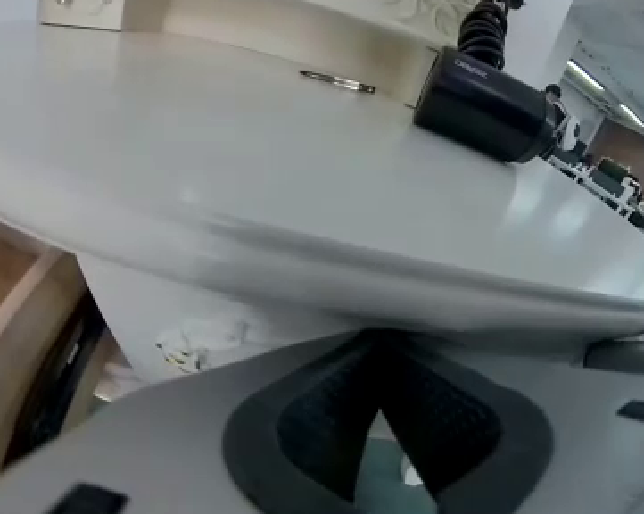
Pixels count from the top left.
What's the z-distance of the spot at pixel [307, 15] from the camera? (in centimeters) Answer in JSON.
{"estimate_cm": 25.6}
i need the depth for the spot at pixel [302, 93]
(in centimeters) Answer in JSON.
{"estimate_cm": 17.5}
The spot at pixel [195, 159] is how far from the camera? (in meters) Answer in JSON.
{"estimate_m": 0.097}
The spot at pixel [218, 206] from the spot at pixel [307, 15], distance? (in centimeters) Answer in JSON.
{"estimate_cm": 33.3}
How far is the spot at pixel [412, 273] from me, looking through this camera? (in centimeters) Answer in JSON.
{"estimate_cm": 6.8}
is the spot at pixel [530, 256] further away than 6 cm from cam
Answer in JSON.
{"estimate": true}
